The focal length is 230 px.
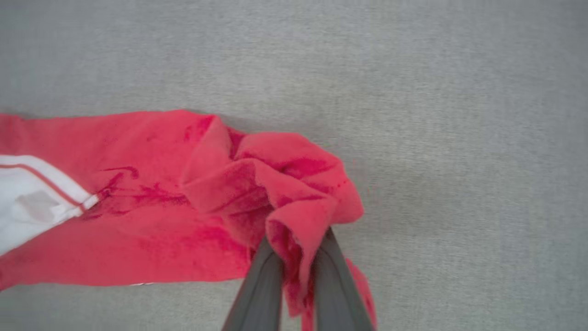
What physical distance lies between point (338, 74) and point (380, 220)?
12.5 cm

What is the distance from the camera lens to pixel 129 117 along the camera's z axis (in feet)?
0.638

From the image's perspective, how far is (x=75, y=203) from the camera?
0.173 m

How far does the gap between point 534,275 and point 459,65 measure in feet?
0.569

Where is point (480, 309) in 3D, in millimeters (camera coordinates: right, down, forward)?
(139, 108, 161)

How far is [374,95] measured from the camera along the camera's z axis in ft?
0.616

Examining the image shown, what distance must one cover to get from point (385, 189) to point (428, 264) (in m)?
0.063

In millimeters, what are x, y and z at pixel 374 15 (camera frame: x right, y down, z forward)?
(73, -132, 200)

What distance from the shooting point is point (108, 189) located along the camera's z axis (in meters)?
0.183

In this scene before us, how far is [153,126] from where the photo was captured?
0.610 feet

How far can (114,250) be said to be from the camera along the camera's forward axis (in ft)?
0.607

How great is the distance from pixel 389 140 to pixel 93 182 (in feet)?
0.801

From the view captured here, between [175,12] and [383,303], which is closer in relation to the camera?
[383,303]

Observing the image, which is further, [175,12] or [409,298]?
[175,12]

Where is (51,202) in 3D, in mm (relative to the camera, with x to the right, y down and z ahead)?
(-190, 31, 170)

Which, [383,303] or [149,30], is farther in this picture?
[149,30]

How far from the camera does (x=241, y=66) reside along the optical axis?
200 mm

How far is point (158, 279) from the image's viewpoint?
0.615 feet

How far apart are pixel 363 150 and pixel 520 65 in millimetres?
156

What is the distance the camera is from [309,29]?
0.660 ft

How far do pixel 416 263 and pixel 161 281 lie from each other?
8.10 inches
